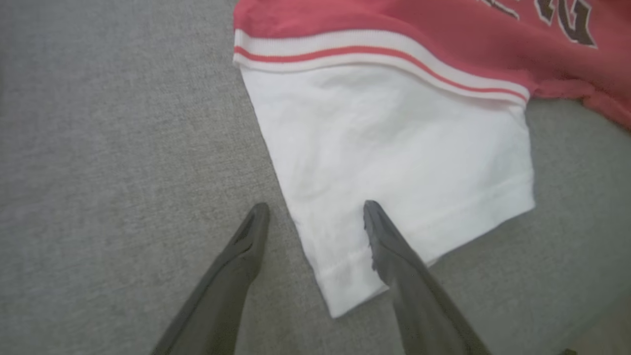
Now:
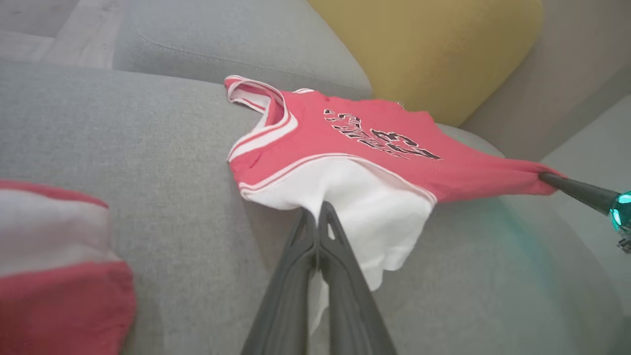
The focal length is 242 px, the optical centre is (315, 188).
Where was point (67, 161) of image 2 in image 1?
out of view
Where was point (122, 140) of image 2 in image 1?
out of view
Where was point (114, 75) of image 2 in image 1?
out of view
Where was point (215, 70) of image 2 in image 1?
out of view
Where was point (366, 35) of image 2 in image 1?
out of view
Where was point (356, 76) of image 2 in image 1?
out of view
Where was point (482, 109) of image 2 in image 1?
out of view
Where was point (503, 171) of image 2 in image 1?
out of view
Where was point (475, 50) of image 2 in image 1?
out of view
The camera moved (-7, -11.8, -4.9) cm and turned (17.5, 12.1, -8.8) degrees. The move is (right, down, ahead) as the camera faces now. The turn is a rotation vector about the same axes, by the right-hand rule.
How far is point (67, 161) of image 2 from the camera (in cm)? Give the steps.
Same point in image 1: out of view, so can't triangulate
Depth ≈ 16.5 cm
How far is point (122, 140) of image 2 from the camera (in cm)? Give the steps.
Same point in image 1: out of view, so can't triangulate
Depth ≈ 19.4 cm
